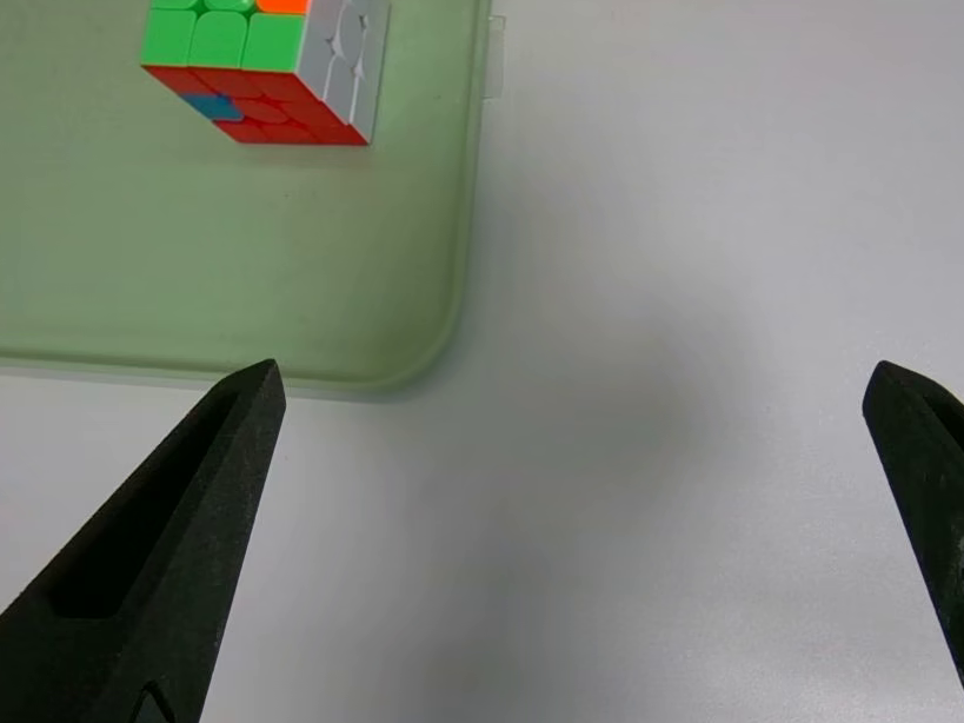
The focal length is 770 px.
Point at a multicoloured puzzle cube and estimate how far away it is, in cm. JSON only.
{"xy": [266, 58], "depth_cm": 22.6}
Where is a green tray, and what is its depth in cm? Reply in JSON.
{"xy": [10, 213], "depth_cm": 31.1}
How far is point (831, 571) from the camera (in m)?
0.235
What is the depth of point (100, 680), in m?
0.066
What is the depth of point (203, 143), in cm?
29.4
